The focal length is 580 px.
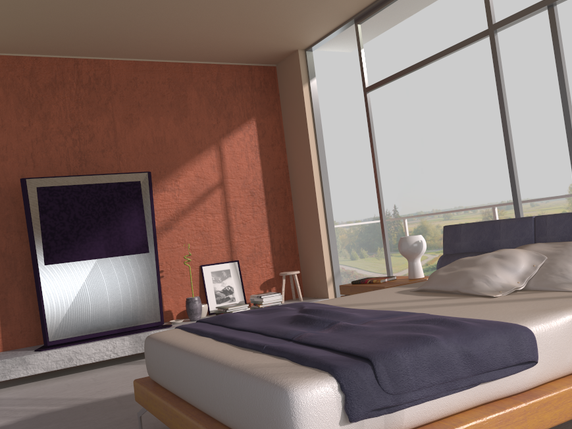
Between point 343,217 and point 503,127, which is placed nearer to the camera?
point 503,127

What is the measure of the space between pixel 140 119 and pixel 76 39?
1.08 meters

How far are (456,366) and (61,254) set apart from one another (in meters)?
4.37

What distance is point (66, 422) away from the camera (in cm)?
383

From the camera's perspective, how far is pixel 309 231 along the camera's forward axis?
22.6 feet

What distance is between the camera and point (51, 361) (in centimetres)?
524

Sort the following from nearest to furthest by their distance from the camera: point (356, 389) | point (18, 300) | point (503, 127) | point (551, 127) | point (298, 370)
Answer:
1. point (356, 389)
2. point (298, 370)
3. point (503, 127)
4. point (18, 300)
5. point (551, 127)

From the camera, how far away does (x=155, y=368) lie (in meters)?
3.10

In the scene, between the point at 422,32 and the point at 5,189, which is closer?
the point at 5,189

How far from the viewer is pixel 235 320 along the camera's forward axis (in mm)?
3168

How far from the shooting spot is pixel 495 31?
4.35 metres

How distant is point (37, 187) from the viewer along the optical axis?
216 inches

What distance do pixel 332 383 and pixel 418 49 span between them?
2291cm

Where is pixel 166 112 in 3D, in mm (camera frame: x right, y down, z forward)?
(-1337, -1144, 6533)

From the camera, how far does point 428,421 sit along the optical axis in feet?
6.63

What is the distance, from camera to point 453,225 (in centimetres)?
433

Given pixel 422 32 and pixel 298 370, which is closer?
pixel 298 370

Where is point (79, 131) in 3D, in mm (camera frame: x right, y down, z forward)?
(-2134, -857, 6088)

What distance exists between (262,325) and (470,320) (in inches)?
40.5

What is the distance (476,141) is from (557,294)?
2080cm

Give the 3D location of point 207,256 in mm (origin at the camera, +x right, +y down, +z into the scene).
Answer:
(-887, 469, 6600)

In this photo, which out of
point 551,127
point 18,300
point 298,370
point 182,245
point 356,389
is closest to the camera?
point 356,389

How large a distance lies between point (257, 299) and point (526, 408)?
174 inches
